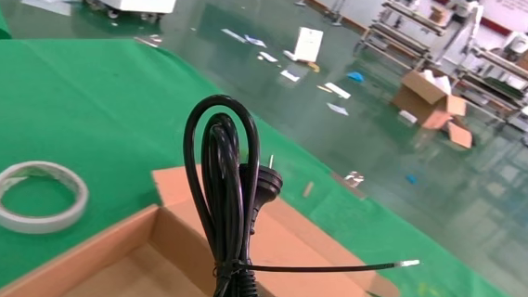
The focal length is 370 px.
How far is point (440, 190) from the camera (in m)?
3.011
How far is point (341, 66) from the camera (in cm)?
459.1
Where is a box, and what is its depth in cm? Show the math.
Location: (419, 97)
Opposite edges: (401, 88), (450, 117)
Size in pixels = √((450 − 401)² + (117 − 88)²) = 57 px
Actual size ≈ 58.0 cm
Distance = focal length × actual size / size in pixels = 370 × 58.0 / 57 = 376.5 cm
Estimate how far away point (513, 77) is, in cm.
554.3
